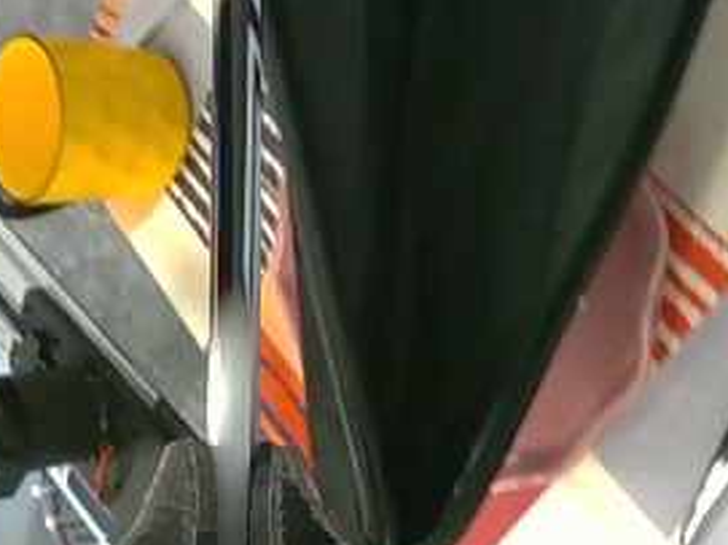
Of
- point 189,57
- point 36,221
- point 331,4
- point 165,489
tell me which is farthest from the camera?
point 36,221

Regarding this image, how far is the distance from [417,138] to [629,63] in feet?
0.261

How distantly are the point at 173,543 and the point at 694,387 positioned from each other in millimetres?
323

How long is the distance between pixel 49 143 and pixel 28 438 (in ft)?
0.566

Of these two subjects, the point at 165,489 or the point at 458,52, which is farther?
the point at 458,52

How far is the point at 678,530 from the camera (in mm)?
399

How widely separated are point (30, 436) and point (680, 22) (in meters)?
0.416

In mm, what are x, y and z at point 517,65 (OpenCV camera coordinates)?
(55, -76, 400)

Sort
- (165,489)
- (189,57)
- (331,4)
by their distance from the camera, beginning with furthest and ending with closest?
(189,57) > (331,4) > (165,489)

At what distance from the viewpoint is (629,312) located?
39.7 cm

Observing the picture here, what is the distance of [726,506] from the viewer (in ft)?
1.272

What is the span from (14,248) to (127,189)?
0.193 metres

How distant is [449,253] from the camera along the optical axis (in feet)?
1.255

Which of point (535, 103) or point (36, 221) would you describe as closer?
point (535, 103)

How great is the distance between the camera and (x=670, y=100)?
377mm

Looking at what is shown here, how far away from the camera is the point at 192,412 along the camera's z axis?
601mm

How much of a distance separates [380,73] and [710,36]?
0.115 metres

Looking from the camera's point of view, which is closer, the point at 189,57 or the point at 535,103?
the point at 535,103

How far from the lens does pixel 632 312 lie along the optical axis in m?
0.396

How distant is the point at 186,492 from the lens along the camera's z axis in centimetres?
11.9

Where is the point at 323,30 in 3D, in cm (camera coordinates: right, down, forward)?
(-1.6, -8.8, 39.0)

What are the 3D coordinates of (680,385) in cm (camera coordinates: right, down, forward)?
(11.5, 4.2, 39.7)

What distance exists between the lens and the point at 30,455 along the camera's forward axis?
59.5 centimetres
